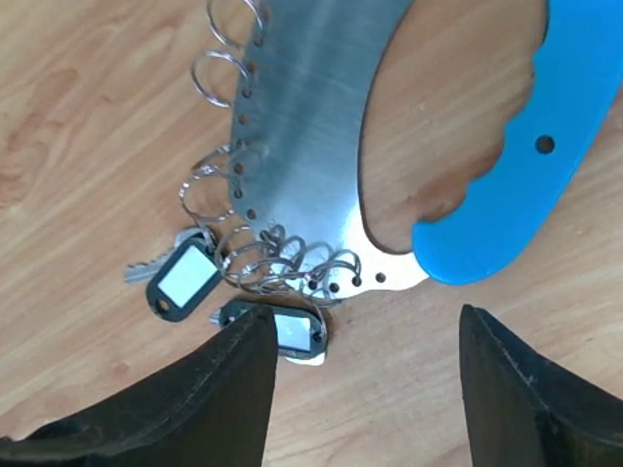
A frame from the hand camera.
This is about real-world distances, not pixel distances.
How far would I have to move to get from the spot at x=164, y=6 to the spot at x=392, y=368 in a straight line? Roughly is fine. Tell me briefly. It's about 16 cm.
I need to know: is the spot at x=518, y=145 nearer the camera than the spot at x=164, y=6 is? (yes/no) yes
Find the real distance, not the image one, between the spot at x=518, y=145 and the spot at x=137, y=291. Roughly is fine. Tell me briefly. I'd say 17 cm.
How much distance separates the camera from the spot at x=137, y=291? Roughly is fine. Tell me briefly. 26 cm.
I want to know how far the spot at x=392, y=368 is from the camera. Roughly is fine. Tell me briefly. The depth is 22 cm.
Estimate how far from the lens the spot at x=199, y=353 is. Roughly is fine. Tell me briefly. The depth is 11 cm.
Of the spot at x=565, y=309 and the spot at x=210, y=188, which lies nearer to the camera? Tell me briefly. the spot at x=565, y=309
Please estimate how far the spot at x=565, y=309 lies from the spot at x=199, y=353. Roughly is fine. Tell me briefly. Estimated: 14 cm.
